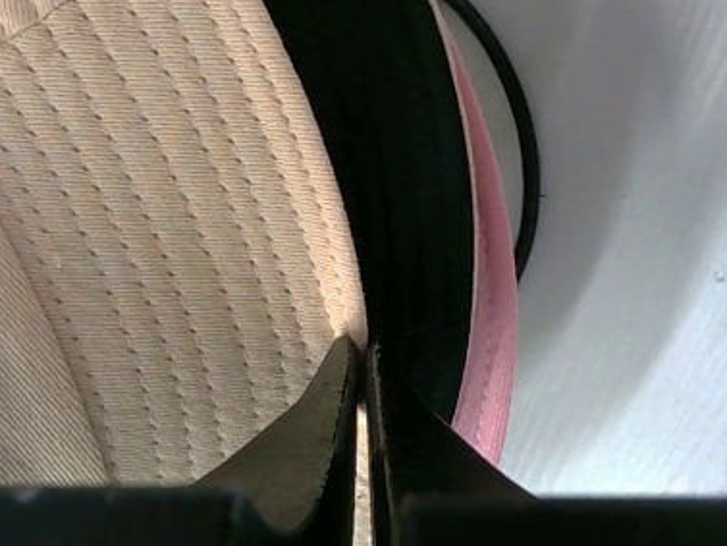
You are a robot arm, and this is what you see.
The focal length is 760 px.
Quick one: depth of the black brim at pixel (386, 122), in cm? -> ~15.0 centimetres
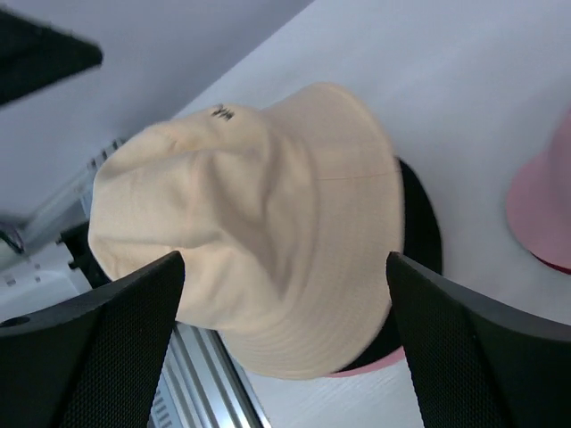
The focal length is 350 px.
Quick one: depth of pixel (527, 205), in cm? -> ~39.6 centimetres
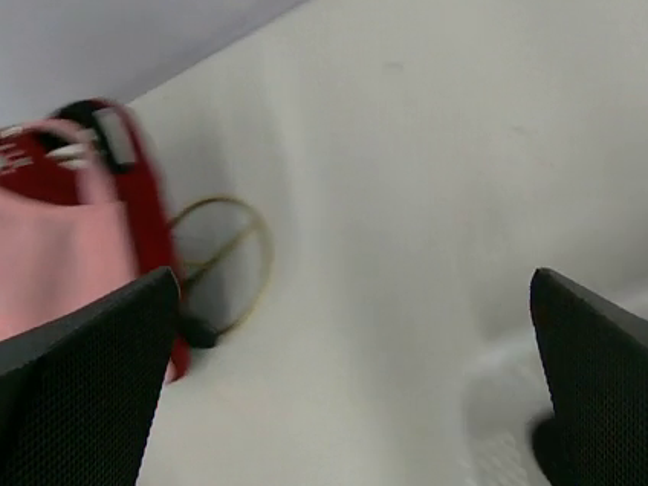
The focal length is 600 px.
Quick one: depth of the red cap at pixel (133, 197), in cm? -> ~41.7 centimetres
